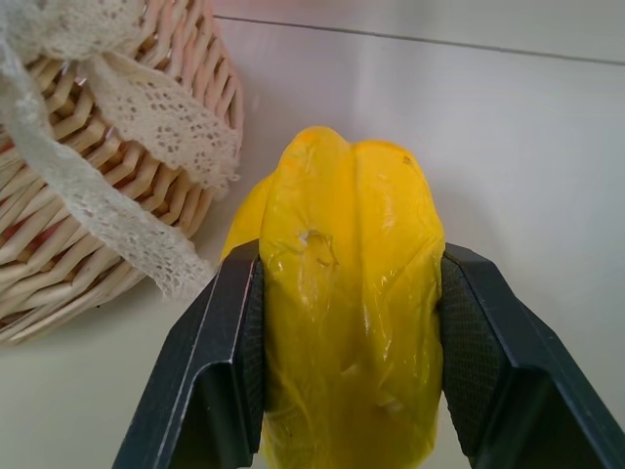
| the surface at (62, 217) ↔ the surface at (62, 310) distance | 42 millimeters |
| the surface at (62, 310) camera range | 136 millimeters |
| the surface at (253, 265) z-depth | 71 millimeters |
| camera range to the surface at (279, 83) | 199 millimeters |
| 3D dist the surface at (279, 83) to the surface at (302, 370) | 167 millimeters |
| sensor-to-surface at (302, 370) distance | 68 millimeters |
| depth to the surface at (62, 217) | 113 millimeters |
